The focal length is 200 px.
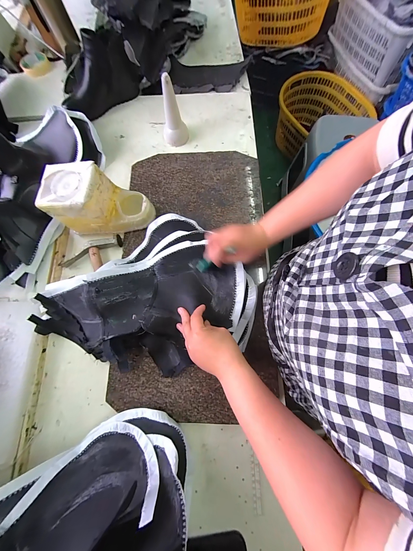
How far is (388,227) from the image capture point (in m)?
0.167

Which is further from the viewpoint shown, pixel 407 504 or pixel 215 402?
pixel 215 402

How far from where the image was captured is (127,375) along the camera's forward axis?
415 millimetres

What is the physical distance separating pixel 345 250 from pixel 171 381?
0.383 meters

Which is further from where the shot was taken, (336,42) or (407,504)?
(336,42)

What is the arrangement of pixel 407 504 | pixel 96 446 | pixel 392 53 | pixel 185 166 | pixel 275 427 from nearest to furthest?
pixel 407 504
pixel 275 427
pixel 96 446
pixel 185 166
pixel 392 53

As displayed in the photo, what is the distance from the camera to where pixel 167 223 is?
44.9 centimetres

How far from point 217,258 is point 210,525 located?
0.474m

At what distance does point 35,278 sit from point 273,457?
60.2cm

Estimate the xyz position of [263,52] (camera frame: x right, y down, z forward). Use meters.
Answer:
(0.382, -1.507, 1.370)

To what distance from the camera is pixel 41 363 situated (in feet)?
1.452

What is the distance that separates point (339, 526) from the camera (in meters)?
0.184

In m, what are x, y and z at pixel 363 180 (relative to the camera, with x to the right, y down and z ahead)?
(0.233, -0.141, 0.302)

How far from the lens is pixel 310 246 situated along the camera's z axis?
0.272 meters

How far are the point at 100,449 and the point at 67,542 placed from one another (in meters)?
0.101

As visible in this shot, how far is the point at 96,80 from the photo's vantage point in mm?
571

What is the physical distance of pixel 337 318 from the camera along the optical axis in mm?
186

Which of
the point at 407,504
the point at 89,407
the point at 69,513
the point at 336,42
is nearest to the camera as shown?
the point at 407,504

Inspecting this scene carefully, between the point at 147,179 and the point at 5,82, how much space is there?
2.145ft

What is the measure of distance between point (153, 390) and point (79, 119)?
70.7cm

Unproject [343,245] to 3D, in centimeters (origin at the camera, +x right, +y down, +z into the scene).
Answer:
(12.4, -2.7, 18.3)

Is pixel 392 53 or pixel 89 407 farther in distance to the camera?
pixel 392 53

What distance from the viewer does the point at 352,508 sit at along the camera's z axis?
7.40 inches
